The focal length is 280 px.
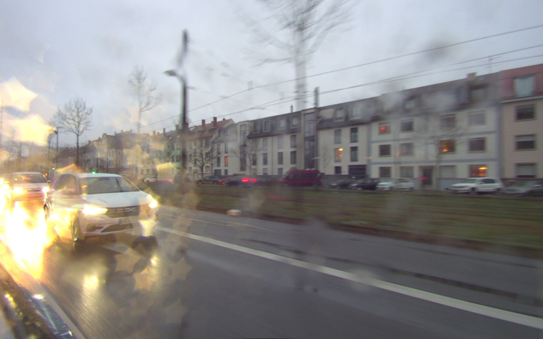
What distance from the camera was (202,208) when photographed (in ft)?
37.0

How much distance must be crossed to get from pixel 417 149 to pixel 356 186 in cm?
1233

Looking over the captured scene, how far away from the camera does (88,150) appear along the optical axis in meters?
61.3

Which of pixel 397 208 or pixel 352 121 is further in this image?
pixel 352 121

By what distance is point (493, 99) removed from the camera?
3113 centimetres

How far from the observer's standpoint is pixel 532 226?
663 cm

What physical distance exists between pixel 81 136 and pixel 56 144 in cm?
1302

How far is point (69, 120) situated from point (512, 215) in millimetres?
32290

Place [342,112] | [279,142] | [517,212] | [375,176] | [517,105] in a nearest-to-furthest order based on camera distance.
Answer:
1. [517,212]
2. [517,105]
3. [375,176]
4. [342,112]
5. [279,142]

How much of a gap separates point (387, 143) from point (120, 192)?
123ft

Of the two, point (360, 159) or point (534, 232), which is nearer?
point (534, 232)

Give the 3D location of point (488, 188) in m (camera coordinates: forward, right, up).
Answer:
(23.79, 18.68, -1.67)

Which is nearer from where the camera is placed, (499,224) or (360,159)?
(499,224)

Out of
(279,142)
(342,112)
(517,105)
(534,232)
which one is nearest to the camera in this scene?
(534,232)

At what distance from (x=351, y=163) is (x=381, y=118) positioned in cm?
751

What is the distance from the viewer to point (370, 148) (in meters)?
40.5

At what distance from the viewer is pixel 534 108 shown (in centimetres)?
2926

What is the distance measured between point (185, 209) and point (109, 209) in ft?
16.8

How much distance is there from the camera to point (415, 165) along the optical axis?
120 feet

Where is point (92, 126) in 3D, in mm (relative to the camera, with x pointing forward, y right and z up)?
(26915, -16629, 3889)

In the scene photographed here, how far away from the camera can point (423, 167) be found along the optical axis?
36015 millimetres

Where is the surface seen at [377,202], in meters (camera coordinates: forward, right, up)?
(13.57, 5.30, -1.61)

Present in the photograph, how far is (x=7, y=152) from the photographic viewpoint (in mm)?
52199
